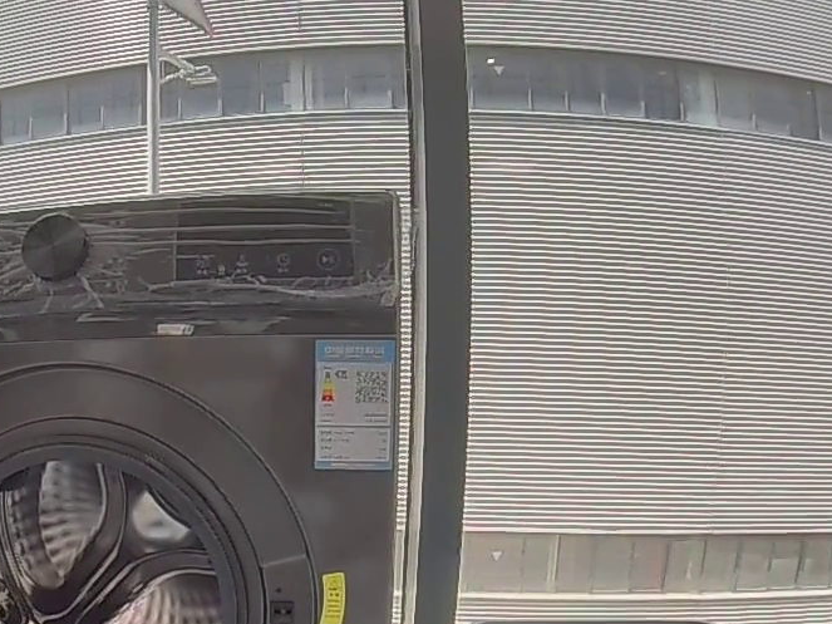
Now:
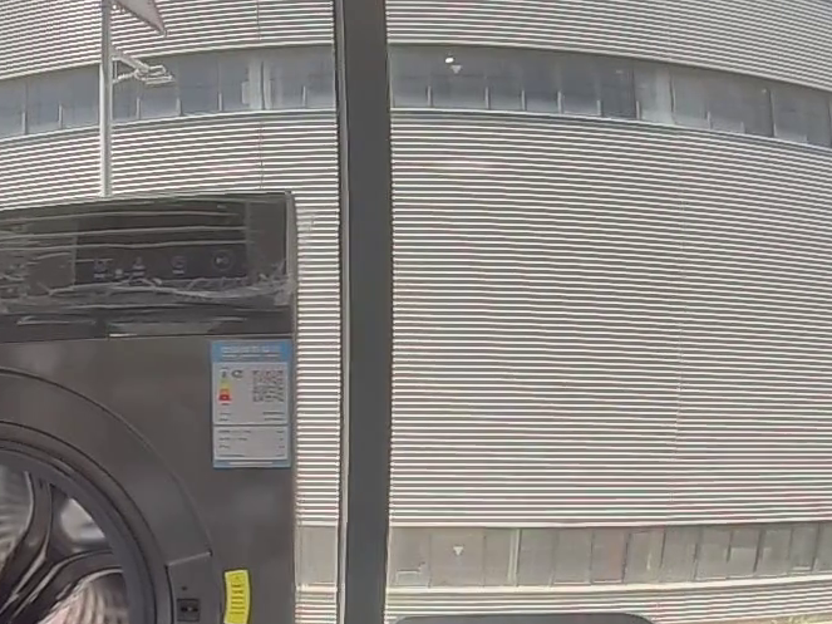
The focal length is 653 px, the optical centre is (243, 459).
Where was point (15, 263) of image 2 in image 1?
[113, 257]
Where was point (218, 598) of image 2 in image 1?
[314, 601]
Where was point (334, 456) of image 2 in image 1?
[407, 459]
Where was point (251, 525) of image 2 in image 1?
[351, 528]
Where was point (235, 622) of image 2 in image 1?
out of view
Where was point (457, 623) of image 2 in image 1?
out of view
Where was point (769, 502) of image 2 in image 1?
out of view
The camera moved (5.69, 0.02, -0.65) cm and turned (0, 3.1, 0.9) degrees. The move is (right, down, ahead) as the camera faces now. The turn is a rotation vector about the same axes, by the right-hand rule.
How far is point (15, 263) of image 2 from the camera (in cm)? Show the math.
In image 1: (113, 257)
Lens distortion: too large to triangulate
Depth ≈ 54.8 cm
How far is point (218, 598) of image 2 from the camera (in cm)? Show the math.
In image 1: (314, 601)
Lens distortion: small
With the camera's turn undone = (314, 601) rotated by (0, -3.1, -0.9) degrees = (281, 600)
Disparity in x = 281 - 218 = 63 px
Pixels from centre = 281 - 243 = 38 px
Depth = (focal length * move right - pixels from centre * move ahead) / disparity = (653 * 5.69 - 38 * (-0.65)) / 63 = (3715.57 - (-24.7)) / 63 = 3740.27 / 63 = 59.4 cm
